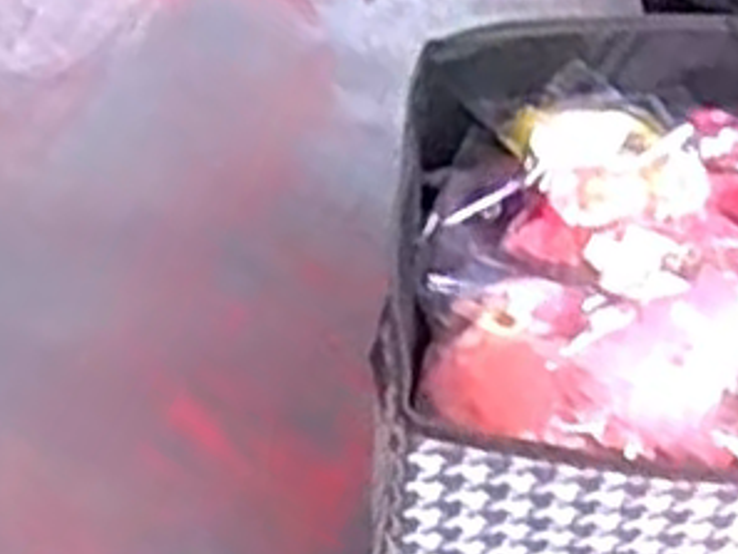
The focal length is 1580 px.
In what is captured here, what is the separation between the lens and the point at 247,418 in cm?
119.8

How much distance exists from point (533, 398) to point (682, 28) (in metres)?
0.310

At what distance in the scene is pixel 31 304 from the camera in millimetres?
1347

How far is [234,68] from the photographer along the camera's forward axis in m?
1.619

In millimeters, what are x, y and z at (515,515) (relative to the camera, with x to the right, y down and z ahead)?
(65, 106, 695)

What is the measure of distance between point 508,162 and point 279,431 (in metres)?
0.382

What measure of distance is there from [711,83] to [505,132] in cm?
14.2

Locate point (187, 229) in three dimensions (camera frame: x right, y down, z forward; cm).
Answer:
(-16.1, -4.1, 144.9)

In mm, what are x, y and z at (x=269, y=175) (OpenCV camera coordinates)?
(-92, -95, 1517)

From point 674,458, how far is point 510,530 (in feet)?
0.266

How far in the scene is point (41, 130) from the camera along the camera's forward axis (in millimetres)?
1526

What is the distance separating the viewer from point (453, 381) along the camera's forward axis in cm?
72.9

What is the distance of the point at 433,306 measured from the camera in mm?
806

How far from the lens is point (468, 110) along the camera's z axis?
91.5 cm

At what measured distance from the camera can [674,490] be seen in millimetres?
664

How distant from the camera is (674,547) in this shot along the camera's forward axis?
695 millimetres
